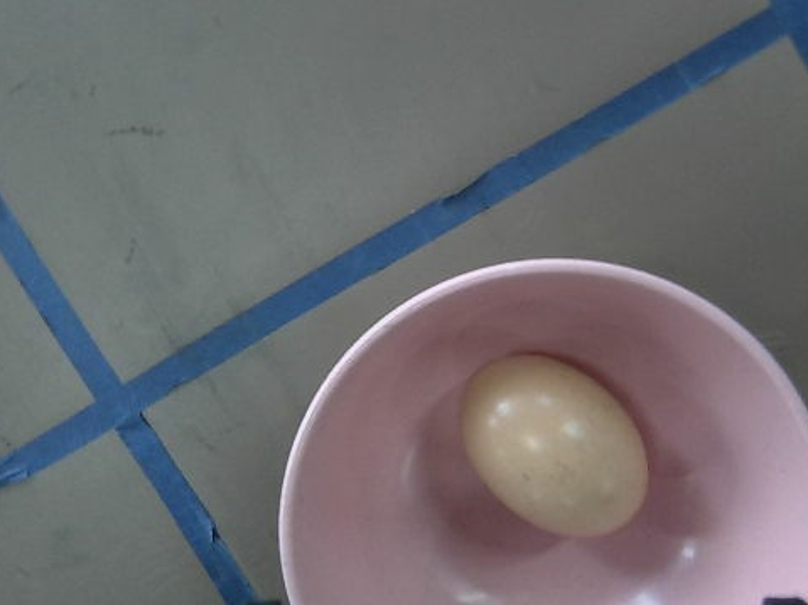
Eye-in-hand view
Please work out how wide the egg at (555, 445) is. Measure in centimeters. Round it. 6 cm
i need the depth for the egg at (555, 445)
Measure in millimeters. 213 mm
